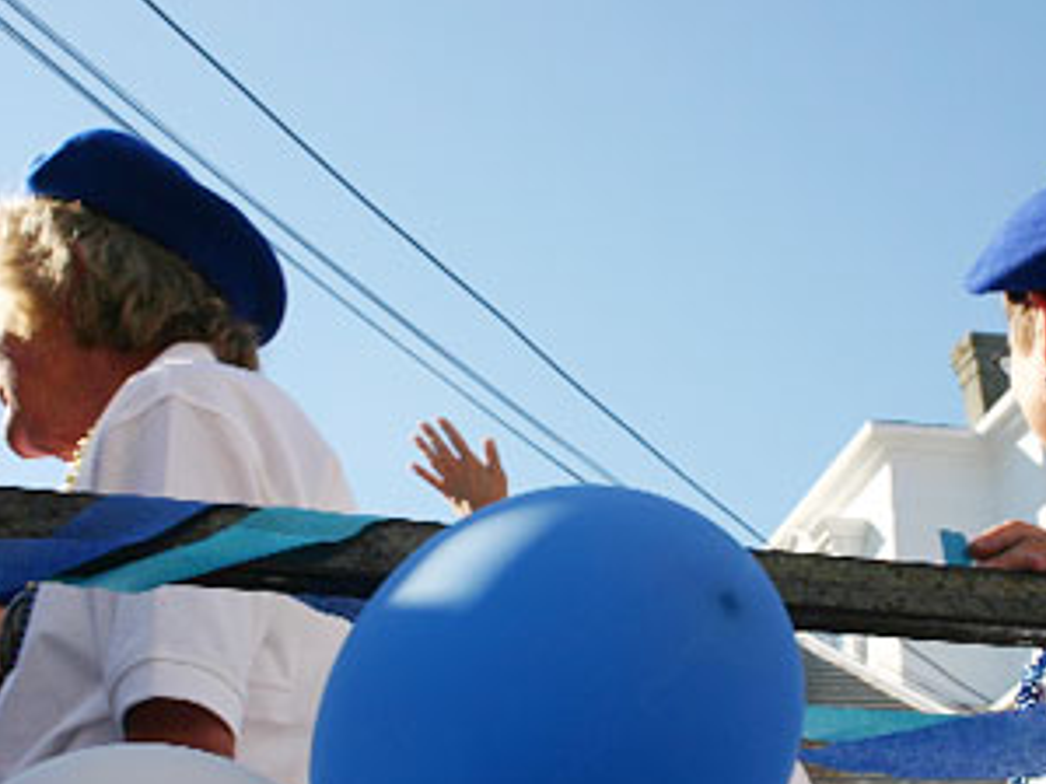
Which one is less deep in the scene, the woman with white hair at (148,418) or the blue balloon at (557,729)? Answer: The blue balloon
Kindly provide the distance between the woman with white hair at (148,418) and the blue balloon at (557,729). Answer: 74.5 cm
